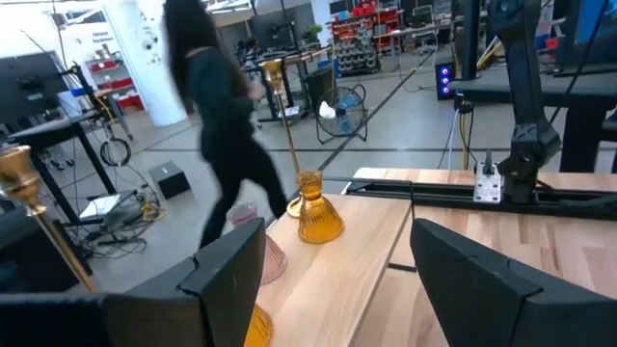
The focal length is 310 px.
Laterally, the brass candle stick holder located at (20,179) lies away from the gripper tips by 19.8 centimetres to the left.
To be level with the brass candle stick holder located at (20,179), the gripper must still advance 9.0 centimetres.
